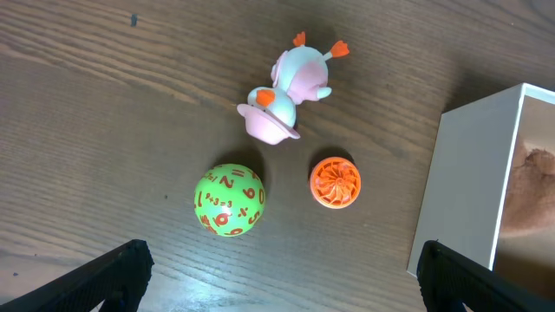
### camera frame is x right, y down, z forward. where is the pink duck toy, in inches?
(0.7, -3.2, 10.5)

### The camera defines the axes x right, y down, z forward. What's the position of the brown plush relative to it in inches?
(10.1, 2.1, 11.2)

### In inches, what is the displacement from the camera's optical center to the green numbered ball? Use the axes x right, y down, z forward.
(-1.6, 1.2, 9.1)

